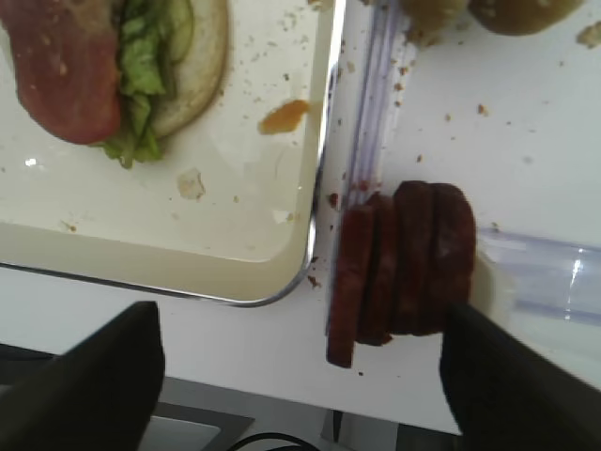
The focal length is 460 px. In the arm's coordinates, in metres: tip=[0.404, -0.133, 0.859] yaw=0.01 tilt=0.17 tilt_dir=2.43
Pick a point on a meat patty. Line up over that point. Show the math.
Meat patty: at (353, 249)
Spot straight below the gripper: (327, 232)
Gap right in the picture ≈ 0.012 m
Gap up in the picture ≈ 0.014 m, ignoring height (the point only appears below the landing spot because of the viewpoint)
Picture right, in the arm's axes = (cos(yaw), sin(yaw)) = (cos(0.01), sin(0.01)) = (1.000, 0.010)
Picture up, in the arm's axes = (-sin(yaw), cos(yaw)) = (-0.010, 1.000)
Move = gap right × picture right + gap up × picture up = 0.012 × (1.000, 0.010) + 0.014 × (-0.010, 1.000) = (0.012, 0.014) m
New position = tip + move = (0.404, -0.133) + (0.012, 0.014) = (0.416, -0.119) m
Distance to move = √(0.012² + 0.014²) = 0.018 m
Lined up before moving (within 0.02 m)? 0.018 < 0.02, so yes
